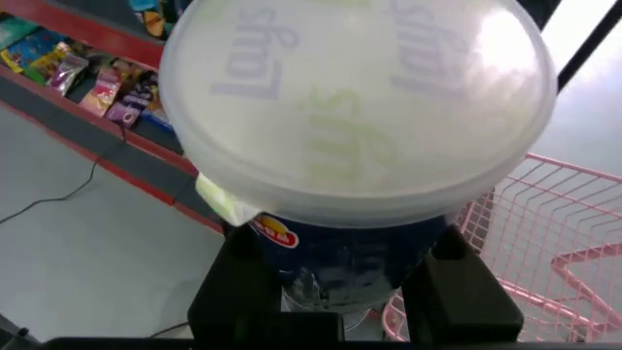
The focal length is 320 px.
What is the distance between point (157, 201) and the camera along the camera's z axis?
1348 mm

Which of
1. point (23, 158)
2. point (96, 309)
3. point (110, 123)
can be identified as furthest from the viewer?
point (23, 158)

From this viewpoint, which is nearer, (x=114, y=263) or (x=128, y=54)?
(x=128, y=54)

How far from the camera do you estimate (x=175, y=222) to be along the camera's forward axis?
1.303 metres

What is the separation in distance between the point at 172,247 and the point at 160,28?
102.2 cm

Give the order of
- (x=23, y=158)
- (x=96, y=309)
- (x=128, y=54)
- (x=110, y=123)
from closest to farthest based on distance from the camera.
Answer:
(x=128, y=54), (x=110, y=123), (x=96, y=309), (x=23, y=158)

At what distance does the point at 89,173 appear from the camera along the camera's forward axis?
4.736ft

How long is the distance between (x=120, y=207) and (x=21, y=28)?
0.747 metres

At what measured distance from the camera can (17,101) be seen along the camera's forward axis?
1598mm

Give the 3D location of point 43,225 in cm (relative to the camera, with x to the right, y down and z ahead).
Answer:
(-114.6, 21.5, 137.3)

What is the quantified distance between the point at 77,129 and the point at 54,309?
0.777m

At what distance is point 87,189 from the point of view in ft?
4.665

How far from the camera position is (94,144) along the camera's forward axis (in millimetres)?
1426

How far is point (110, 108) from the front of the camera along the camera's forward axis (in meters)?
0.994

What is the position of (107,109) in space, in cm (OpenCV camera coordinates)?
(-62.7, -20.5, 99.0)

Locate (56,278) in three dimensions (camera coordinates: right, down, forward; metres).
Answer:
(-1.001, 0.411, 1.264)

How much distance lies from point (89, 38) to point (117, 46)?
0.063m

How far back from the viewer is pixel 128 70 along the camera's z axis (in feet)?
3.363

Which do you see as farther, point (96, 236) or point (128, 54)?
point (96, 236)

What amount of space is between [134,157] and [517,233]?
1.387 metres

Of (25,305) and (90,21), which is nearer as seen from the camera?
(90,21)

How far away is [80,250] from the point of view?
1.309 metres

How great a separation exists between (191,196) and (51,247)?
65.9 cm
